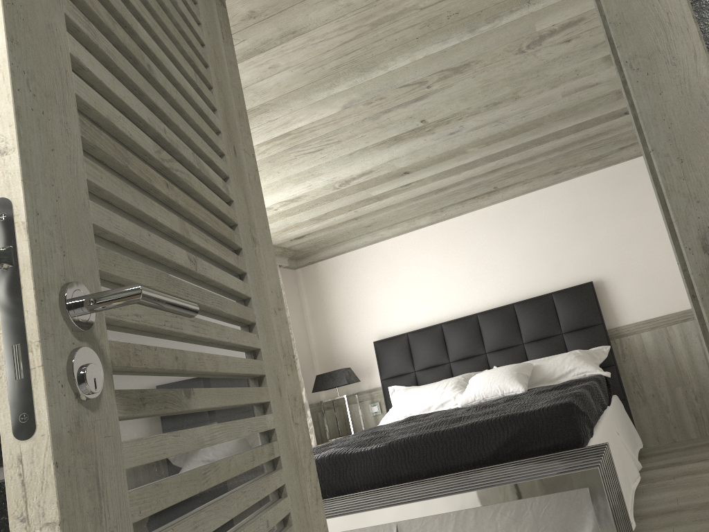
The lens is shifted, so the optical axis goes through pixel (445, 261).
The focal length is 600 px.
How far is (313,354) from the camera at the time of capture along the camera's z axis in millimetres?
6884

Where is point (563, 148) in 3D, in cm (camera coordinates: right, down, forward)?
(107, -102, 548)

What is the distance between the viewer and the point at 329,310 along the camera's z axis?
22.6 ft

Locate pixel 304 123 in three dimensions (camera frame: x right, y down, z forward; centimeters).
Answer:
(-88, -87, 382)

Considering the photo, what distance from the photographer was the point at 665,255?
228 inches

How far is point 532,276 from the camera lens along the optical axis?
6.18 meters

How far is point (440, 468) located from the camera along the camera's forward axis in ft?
10.8

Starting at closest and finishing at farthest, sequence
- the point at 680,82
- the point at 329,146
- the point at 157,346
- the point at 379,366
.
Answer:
the point at 157,346, the point at 680,82, the point at 329,146, the point at 379,366

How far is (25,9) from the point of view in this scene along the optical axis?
30.8 inches

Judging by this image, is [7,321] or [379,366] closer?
[7,321]

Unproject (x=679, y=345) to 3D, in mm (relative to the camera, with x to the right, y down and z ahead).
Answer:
(2192, 784, 5661)

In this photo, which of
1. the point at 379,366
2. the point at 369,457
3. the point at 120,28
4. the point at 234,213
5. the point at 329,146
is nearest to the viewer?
the point at 120,28

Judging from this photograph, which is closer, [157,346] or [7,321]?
[7,321]

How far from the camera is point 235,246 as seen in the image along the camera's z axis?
1.53 m

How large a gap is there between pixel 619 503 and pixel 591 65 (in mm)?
2704

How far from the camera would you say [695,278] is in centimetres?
114

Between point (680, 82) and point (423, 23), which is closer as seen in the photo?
point (680, 82)

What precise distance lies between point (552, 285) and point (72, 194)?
5.55 m

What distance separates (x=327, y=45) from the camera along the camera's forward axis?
10.0 ft

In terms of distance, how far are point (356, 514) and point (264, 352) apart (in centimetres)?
152

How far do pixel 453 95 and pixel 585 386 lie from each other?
2.08 meters

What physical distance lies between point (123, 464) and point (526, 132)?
445 cm

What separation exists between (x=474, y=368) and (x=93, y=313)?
5.49 meters
